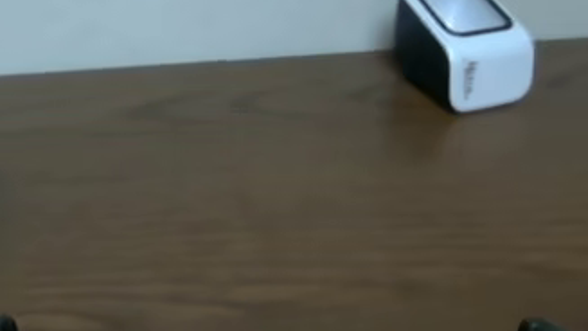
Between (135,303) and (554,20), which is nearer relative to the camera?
(135,303)

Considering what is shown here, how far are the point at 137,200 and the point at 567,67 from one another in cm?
45.7

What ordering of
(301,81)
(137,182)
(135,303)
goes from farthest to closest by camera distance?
(301,81) → (137,182) → (135,303)

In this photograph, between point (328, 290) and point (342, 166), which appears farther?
point (342, 166)

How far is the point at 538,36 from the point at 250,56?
0.329m

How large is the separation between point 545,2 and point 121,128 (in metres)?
0.477

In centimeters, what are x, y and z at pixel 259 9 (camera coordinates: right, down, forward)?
(-3.6, -16.2, 60.1)

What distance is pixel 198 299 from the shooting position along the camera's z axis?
0.333 metres

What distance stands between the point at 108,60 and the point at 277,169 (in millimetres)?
266

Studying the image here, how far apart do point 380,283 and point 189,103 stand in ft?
0.881

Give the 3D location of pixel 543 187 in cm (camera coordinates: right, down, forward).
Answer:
(17.9, 1.6, 43.1)

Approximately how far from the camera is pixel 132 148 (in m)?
0.469

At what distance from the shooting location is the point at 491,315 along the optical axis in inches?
12.94

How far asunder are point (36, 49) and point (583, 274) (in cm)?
52.4

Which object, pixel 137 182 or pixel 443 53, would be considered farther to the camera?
pixel 443 53

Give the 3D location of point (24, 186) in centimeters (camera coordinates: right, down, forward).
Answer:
(-20.1, 1.5, 42.3)

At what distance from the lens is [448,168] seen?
0.449 metres

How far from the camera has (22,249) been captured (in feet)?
1.197

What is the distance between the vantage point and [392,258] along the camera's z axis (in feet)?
1.200

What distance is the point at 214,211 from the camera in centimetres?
40.2

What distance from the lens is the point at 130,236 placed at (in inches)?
14.84

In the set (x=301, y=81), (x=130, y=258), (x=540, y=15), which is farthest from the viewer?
(x=540, y=15)

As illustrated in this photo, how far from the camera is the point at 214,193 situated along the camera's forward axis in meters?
0.418
